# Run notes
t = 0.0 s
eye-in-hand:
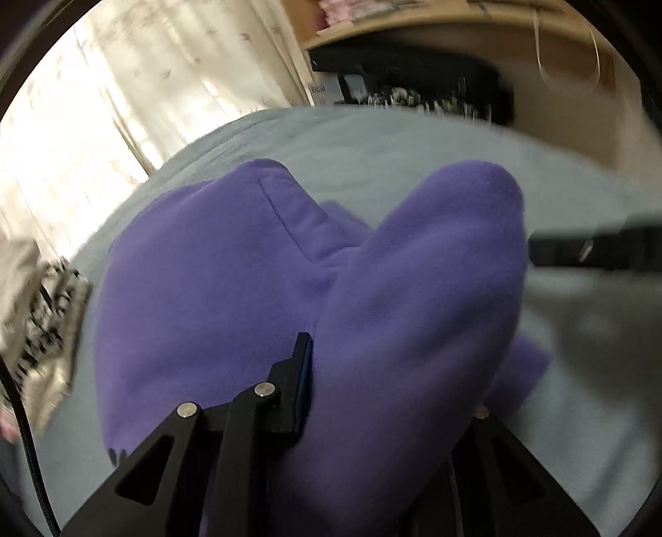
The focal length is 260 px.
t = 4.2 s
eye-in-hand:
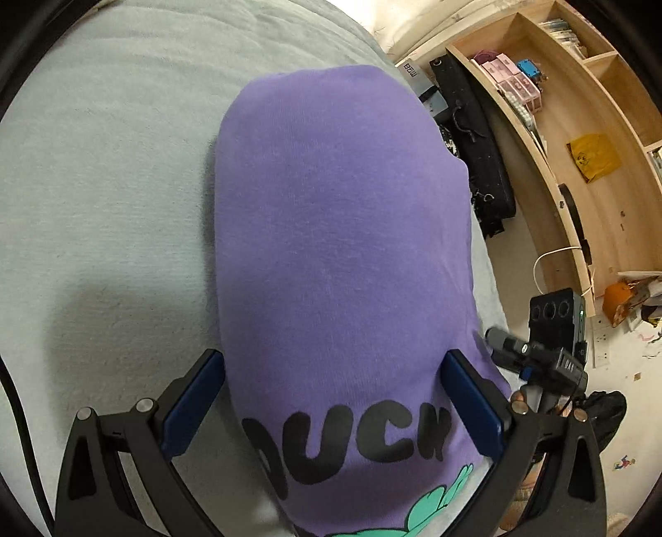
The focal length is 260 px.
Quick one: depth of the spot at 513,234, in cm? 87.4
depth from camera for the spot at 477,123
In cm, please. 67.4
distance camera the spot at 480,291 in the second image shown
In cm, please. 35.7
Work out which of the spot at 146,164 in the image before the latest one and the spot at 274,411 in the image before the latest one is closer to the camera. spot at 274,411 in the image before the latest one
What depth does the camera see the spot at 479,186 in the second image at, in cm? 75.1
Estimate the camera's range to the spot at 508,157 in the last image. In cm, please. 75.8
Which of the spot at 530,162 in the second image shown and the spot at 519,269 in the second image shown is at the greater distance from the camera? spot at 519,269 in the second image shown
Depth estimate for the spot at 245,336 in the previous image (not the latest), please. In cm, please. 11.2
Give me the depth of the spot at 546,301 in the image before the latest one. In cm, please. 11.6
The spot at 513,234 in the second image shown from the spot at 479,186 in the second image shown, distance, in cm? 32.0
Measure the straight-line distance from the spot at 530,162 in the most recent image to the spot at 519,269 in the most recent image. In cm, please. 46.4
